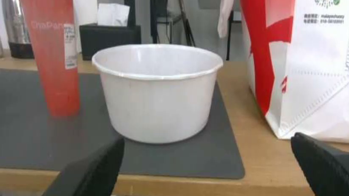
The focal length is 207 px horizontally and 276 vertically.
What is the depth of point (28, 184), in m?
0.279
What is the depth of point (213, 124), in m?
0.411
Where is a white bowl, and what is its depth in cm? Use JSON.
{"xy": [157, 91], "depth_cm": 29.0}
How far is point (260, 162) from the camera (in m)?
0.317
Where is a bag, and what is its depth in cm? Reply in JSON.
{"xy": [326, 51], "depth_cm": 33.1}
